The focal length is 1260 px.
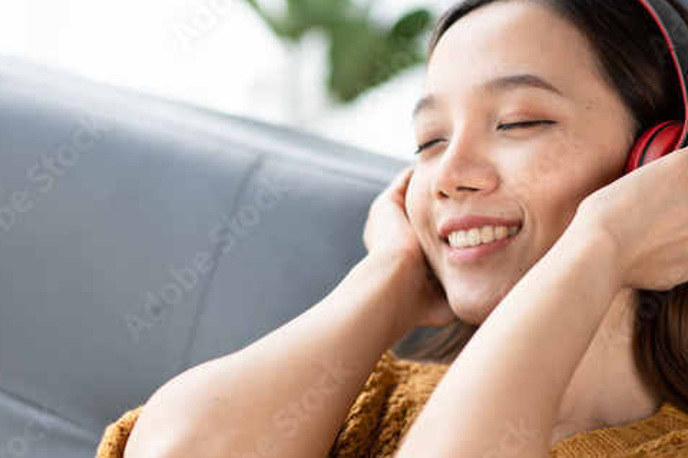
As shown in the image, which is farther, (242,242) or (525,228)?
(242,242)

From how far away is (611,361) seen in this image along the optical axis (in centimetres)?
110

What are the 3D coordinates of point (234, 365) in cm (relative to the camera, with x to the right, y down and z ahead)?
(-9, 12, 108)

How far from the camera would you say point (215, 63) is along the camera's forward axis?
345 centimetres

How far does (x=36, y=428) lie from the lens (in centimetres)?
138

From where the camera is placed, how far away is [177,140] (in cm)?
140

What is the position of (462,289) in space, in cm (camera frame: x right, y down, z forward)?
(10, 5, 107)

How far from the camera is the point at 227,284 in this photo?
4.28 ft

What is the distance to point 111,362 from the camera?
1.35 meters

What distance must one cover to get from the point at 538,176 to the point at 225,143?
0.45 m

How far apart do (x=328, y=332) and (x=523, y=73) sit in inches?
10.8

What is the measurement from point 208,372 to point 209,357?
0.21 m

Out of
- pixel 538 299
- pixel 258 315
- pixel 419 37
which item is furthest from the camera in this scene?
pixel 419 37

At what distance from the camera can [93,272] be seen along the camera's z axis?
1.38 m

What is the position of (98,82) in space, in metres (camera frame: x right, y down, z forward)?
(-0.30, -0.18, 1.54)

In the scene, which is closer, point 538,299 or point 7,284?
point 538,299

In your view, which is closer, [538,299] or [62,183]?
[538,299]

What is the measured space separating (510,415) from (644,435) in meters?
0.23

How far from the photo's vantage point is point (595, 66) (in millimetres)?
1070

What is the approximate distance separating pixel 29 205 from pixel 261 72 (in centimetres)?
204

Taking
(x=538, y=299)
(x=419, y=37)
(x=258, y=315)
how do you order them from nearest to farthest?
(x=538, y=299)
(x=258, y=315)
(x=419, y=37)

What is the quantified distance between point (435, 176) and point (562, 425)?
25 cm

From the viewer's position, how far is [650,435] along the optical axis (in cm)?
104
